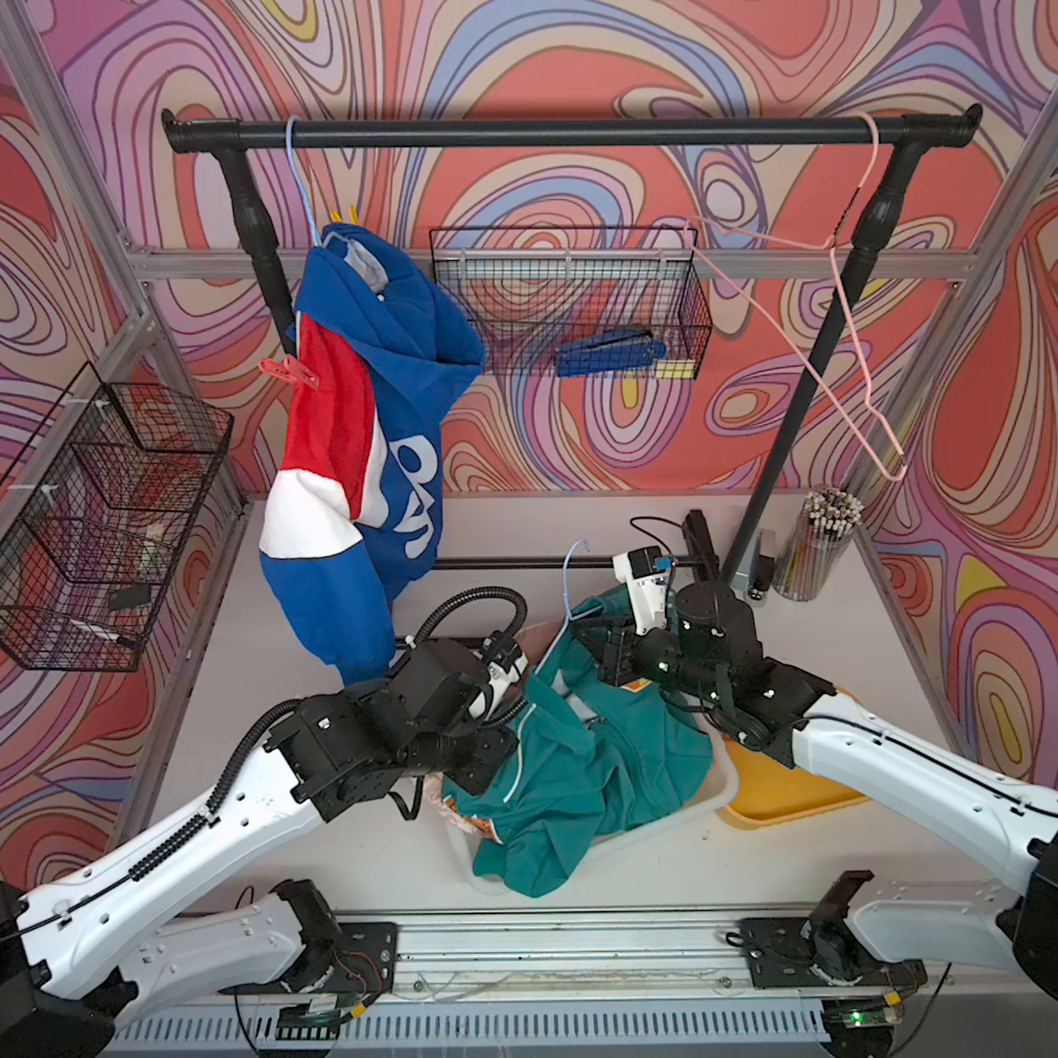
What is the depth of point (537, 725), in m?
0.742
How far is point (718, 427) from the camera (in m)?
1.166
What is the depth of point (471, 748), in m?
0.617
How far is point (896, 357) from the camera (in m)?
1.054
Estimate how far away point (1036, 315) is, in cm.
83.0
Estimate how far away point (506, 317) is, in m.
1.059
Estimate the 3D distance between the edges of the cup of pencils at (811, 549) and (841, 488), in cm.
10.1
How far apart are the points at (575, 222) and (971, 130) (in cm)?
48.3
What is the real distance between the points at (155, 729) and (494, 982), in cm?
62.1
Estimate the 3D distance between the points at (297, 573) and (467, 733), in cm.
20.9
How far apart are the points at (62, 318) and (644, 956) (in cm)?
105.1
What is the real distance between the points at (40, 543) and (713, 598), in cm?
71.4
